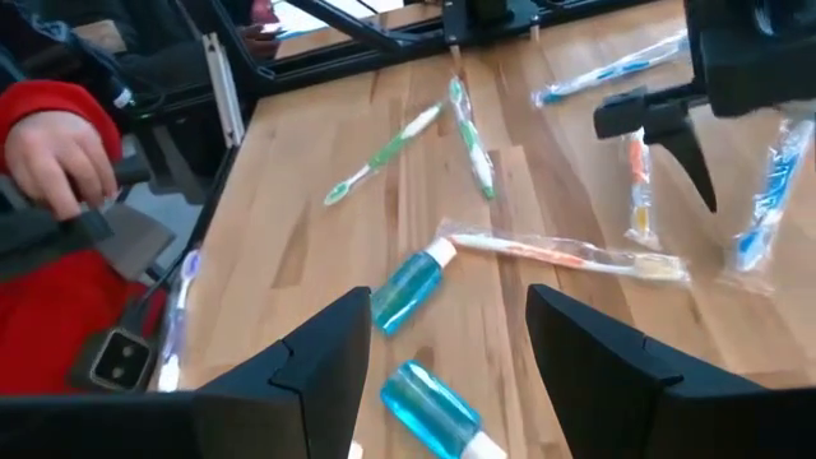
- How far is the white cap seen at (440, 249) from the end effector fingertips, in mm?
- Looks like 241 millimeters.
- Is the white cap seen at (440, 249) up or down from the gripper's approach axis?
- Go down.
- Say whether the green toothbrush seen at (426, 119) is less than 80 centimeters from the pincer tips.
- Yes.
